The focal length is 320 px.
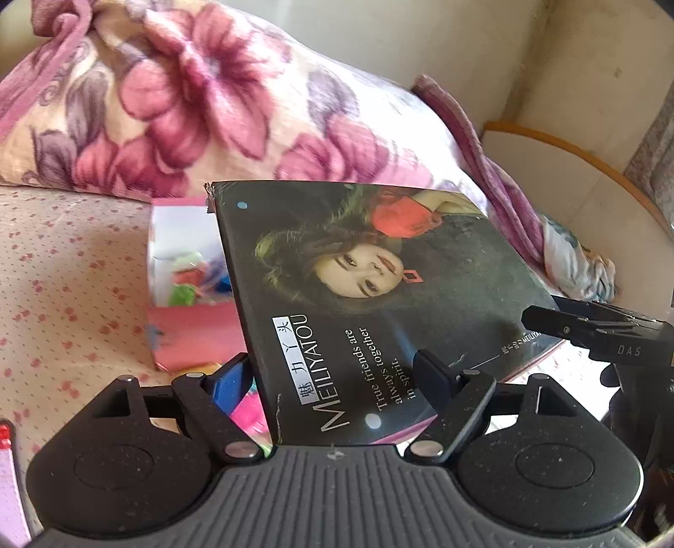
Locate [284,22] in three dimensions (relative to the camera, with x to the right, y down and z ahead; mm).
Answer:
(-184, -964, 874)

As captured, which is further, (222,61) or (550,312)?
(222,61)

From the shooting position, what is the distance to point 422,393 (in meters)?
0.13

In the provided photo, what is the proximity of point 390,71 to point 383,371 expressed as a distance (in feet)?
4.57

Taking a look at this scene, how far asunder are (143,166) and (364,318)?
1.791 feet

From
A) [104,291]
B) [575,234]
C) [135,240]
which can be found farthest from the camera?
[575,234]

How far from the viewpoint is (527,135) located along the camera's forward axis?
48.42 inches

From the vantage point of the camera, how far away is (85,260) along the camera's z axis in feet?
1.23

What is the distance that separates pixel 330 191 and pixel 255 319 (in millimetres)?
130

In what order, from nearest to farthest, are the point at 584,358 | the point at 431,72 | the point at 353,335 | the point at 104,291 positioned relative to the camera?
the point at 353,335
the point at 104,291
the point at 584,358
the point at 431,72

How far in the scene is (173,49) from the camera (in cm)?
40.4

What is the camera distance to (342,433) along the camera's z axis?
0.12 metres

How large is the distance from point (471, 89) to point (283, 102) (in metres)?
1.29

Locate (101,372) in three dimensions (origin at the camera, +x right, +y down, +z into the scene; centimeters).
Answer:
(-26.2, 10.3, 27.4)

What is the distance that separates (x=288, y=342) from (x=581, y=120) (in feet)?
5.56

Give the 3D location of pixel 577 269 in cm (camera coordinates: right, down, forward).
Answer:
(80.9, -3.8, 81.6)

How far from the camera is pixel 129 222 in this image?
1.564ft

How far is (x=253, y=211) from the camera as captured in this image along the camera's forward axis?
0.19 meters

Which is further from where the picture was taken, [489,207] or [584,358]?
[489,207]

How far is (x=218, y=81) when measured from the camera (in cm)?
46.7

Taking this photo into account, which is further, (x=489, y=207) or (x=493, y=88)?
(x=493, y=88)

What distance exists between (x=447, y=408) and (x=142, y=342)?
365 millimetres

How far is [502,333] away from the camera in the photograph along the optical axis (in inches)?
7.18
